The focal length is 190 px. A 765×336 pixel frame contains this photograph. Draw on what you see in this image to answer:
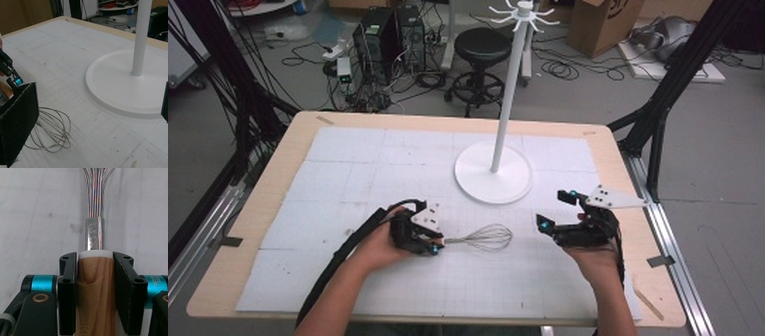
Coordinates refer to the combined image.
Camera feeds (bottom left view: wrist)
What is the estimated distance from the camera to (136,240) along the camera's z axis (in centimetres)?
12.2

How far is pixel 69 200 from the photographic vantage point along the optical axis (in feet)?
0.44

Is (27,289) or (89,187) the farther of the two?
(89,187)

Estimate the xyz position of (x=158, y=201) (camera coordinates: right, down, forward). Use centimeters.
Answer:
(5.1, -3.5, 13.2)

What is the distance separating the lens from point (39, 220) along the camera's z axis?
0.13 m

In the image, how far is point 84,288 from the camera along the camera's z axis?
0.260 ft

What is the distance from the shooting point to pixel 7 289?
0.11 metres

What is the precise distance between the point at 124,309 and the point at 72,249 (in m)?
0.06

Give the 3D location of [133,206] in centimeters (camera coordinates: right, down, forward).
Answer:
(3.3, -3.1, 13.1)

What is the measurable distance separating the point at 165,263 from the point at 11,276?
0.317 ft

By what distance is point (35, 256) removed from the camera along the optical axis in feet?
0.40

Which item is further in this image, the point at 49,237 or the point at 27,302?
the point at 49,237

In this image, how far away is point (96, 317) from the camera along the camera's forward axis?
0.242ft

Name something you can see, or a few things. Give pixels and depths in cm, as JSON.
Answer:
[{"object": "wooden handle", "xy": [96, 298], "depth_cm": 7.7}]

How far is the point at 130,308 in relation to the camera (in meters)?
0.07

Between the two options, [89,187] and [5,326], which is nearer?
[5,326]

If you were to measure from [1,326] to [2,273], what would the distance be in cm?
6.8

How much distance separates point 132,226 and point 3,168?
0.354ft
